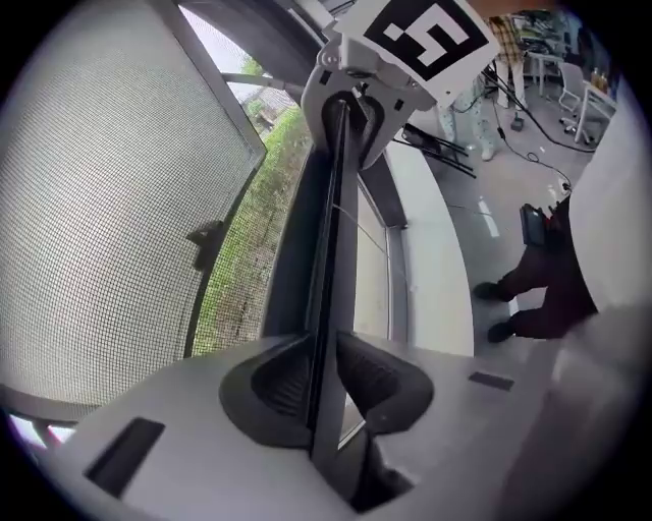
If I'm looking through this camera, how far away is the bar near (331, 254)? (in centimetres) The camera is 13.7 centimetres from the bar near (331, 254).
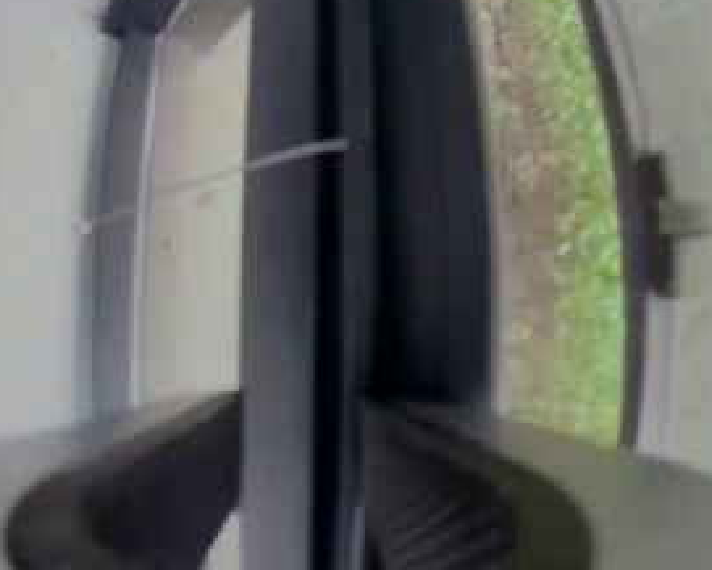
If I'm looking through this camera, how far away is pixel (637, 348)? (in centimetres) The camera is 31.4 centimetres from pixel (637, 348).
